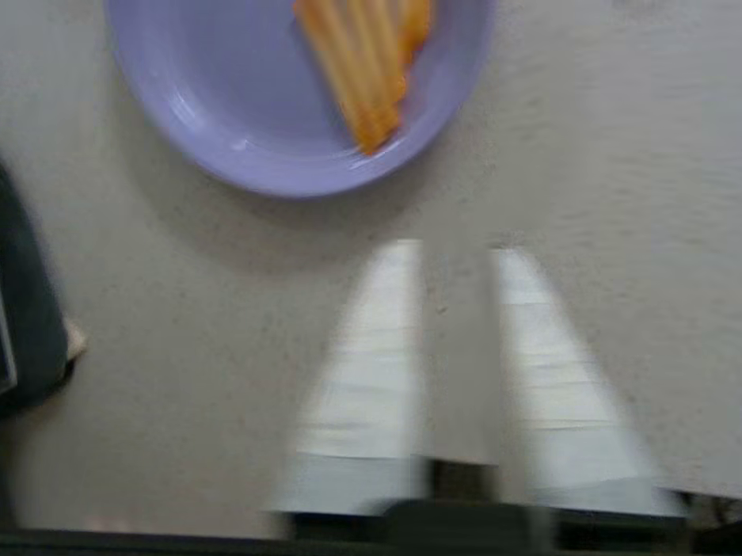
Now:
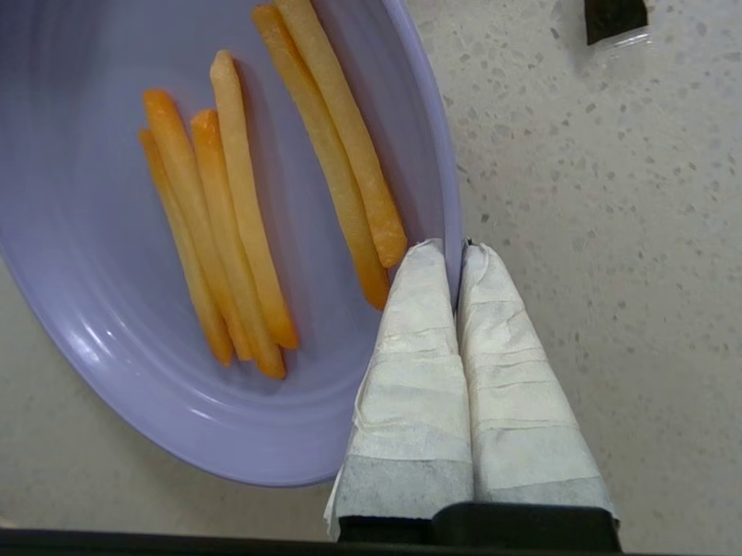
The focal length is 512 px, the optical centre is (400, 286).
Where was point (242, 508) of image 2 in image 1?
[277, 339]
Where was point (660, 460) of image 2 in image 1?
[632, 340]
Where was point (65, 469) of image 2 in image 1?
[139, 276]
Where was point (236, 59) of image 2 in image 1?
out of view
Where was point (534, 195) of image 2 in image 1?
[566, 92]
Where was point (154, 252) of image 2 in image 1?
[277, 87]
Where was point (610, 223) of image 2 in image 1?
[619, 122]
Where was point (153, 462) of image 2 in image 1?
[215, 280]
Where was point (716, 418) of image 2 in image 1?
[681, 305]
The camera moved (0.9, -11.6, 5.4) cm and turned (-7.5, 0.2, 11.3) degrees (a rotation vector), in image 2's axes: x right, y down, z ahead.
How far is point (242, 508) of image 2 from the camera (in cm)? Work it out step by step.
In image 1: (277, 339)
Lens distortion: small
With the camera's turn undone = (277, 339) rotated by (7.5, -0.2, -11.3) degrees = (282, 295)
Disparity in y = 295 - 508 = -213 px
Pixels from centre = 295 - 286 = 9 px
Depth = (focal length * move down - pixels from centre * move ahead) / disparity = (512 * (-11.6) - 9 * 5.4) / (-213) = (-5939.2 - 48.6) / (-213) = -5987.8 / (-213) = 28.1 cm
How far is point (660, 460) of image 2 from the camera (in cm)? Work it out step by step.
In image 1: (632, 340)
Lens distortion: small
With the camera's turn undone = (632, 340) rotated by (7.5, -0.2, -11.3) degrees = (629, 227)
Disparity in y = 227 - 460 = -233 px
Pixels from centre = 227 - 286 = -59 px
Depth = (focal length * move down - pixels from centre * move ahead) / disparity = (512 * (-11.6) - (-59) * 5.4) / (-233) = (-5939.2 - (-318.6)) / (-233) = -5620.6 / (-233) = 24.1 cm
